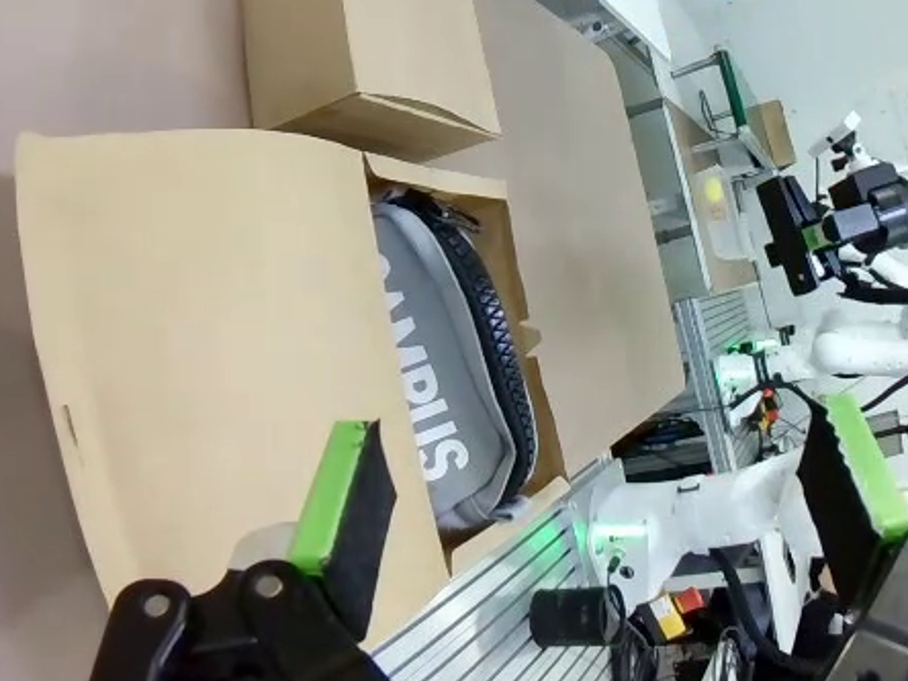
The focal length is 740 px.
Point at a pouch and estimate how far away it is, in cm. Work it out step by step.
Pixel: (442, 371)
Edge pixels: (418, 192), (497, 520)
Size in pixels = sqrt((497 - 418)^2 + (520 - 192)^2) = 337 px
Actual size ≈ 21.3 cm
Distance from the camera = focal length * actual size / size in pixels = 740 * 21.3 / 337 = 46.8 cm
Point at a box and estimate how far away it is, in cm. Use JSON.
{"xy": [195, 328], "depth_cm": 27.5}
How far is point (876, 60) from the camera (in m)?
3.142
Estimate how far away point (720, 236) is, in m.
2.250
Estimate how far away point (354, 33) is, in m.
0.410
